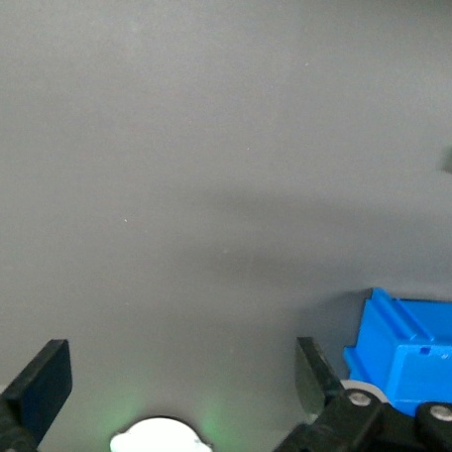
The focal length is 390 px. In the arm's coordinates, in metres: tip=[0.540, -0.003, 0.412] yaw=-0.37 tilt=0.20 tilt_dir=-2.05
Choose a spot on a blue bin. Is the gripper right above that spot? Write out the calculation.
Blue bin: pixel (424, 352)
Where the gripper would land: (207, 179)
Gap right in the picture ≈ 0.278 m
Gap up in the picture ≈ -0.203 m
Picture right, in the arm's axes = (cos(yaw), sin(yaw)) = (cos(-0.37), sin(-0.37)) = (0.932, -0.362)
Picture up, in the arm's axes = (-sin(yaw), cos(yaw)) = (0.362, 0.932)
Move = gap right * picture right + gap up * picture up = 0.278 * (0.932, -0.362) + (-0.203) * (0.362, 0.932) = (0.186, -0.290) m
New position = tip + move = (0.540, -0.003) + (0.186, -0.290) = (0.726, -0.293) m
Distance to move = sqrt(0.186^2 + (-0.290)^2) = 0.345 m
Lined up (within 0.02 m)? 0.345 >= 0.02, so no
